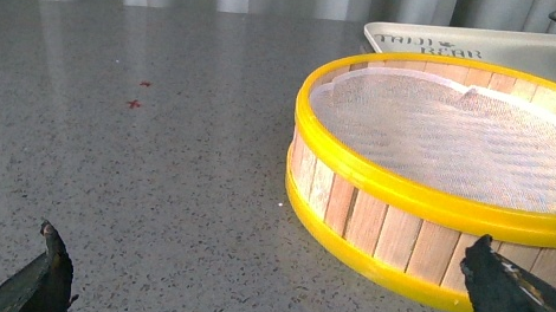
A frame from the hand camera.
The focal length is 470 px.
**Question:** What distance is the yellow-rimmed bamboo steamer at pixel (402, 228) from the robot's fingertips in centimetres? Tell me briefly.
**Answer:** Roughly 15.9 centimeters.

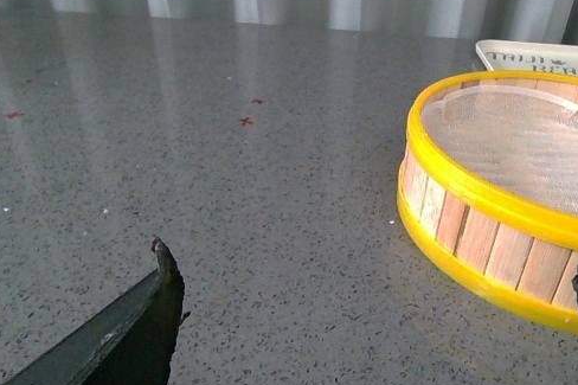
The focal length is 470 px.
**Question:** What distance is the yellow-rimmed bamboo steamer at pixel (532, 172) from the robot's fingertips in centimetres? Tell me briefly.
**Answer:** Roughly 26.2 centimeters.

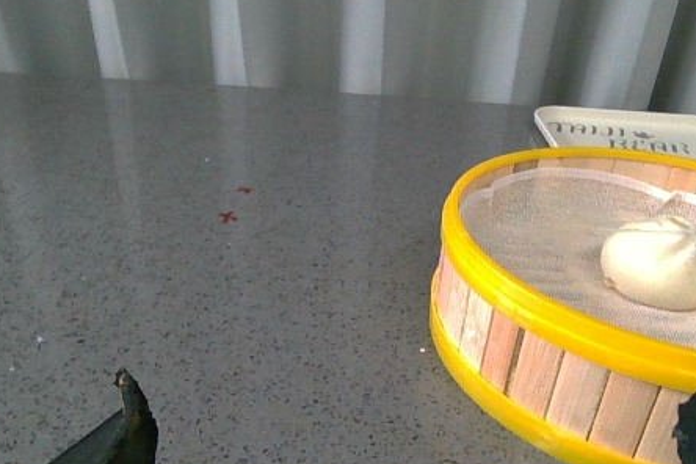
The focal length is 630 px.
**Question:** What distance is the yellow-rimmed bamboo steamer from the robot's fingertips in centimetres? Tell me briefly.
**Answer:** Roughly 15.7 centimeters.

